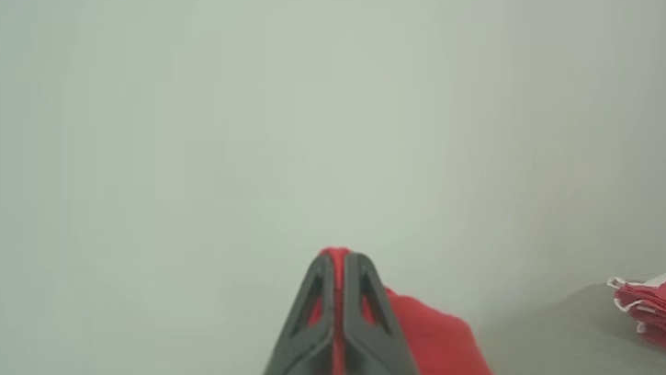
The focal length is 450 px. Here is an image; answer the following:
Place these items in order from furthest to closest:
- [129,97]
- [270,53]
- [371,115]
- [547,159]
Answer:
[547,159] → [371,115] → [270,53] → [129,97]

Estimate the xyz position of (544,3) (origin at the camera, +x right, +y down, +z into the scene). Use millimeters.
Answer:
(328, -284, 724)

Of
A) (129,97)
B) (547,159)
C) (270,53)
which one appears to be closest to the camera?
(129,97)

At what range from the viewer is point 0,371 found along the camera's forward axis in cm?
43.1

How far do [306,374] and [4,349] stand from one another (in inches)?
20.20

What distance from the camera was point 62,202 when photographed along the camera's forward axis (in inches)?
17.92

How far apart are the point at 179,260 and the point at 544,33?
64.5 cm

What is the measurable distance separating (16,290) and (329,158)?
382 mm

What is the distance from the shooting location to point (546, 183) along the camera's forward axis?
30.40 inches

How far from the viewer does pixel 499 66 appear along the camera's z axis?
69.8 centimetres

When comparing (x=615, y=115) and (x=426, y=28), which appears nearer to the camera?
(x=426, y=28)

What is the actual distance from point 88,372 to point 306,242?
298 mm

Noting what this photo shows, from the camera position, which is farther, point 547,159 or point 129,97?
point 547,159

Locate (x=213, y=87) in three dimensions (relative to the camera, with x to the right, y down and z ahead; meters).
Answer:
(-0.133, -0.111, 0.518)

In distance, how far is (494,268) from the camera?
0.739m

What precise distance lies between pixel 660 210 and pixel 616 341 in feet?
1.894

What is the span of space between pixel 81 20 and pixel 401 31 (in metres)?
0.378

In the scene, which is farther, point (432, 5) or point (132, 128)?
point (432, 5)

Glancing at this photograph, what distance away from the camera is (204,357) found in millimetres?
527

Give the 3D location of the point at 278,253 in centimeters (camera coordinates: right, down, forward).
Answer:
(-6.9, 8.4, 56.4)

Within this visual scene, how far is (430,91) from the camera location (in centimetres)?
64.8

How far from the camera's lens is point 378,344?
0.247 feet

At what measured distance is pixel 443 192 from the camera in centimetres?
67.5
